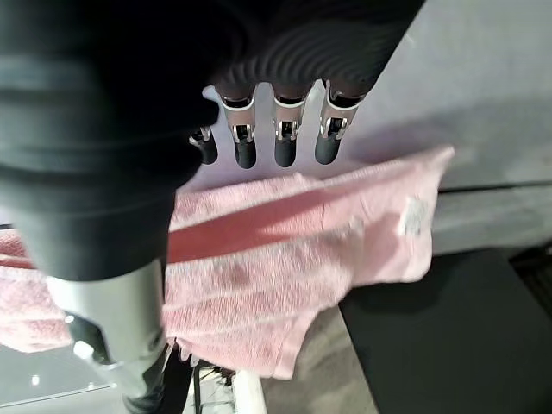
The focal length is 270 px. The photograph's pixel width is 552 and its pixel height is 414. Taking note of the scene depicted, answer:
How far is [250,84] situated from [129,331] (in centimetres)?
7.8

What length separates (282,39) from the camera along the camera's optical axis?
0.063 meters

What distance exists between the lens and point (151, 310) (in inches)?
2.81

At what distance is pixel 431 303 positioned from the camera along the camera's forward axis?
0.460 m

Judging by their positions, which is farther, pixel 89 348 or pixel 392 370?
pixel 392 370

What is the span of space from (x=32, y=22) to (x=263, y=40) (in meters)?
0.043

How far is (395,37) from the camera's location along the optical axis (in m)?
0.068

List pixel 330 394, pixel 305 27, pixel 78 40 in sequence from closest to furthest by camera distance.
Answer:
pixel 78 40
pixel 305 27
pixel 330 394

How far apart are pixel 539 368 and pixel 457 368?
0.158 metres

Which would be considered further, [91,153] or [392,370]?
[392,370]

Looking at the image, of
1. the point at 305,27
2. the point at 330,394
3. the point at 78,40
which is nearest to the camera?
the point at 78,40

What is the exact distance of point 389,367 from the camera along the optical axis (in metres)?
0.391

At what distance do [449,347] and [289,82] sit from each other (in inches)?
19.79

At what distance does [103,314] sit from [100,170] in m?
0.036

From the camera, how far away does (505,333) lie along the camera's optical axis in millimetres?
454

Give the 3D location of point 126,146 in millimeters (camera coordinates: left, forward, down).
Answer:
(23, 46, -12)

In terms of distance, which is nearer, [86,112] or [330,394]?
[86,112]

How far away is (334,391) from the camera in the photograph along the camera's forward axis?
364 millimetres

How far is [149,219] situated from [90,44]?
31mm

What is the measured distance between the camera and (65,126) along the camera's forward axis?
4.1cm

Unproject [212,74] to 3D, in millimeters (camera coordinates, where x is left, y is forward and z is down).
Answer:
(11, 58, -31)

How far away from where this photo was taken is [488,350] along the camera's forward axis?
1.414 feet

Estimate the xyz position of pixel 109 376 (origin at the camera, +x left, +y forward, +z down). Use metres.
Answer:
(0.044, 0.078, 0.045)
